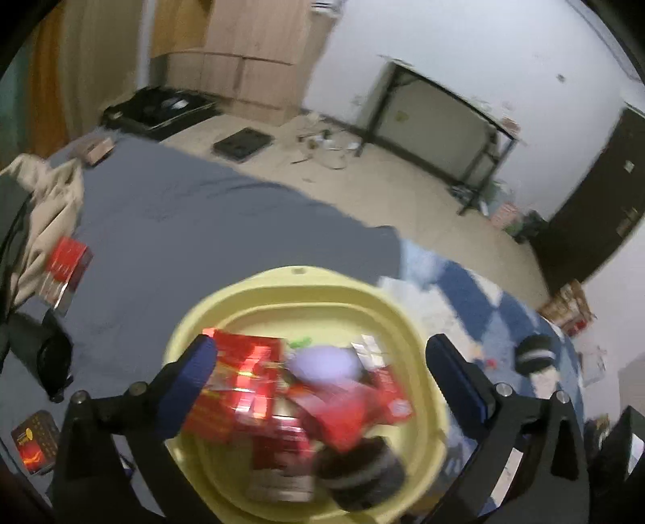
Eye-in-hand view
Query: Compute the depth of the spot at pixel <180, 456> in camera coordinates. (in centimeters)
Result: roughly 12.6 centimeters
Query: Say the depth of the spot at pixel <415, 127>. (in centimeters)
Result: roughly 150.2 centimeters
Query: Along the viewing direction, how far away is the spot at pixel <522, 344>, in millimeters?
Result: roughly 281 millimeters
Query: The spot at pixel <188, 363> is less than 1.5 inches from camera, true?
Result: no
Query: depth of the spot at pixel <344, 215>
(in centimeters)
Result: roughly 36.1 centimeters
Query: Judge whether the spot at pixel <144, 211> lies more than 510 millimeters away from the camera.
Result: no
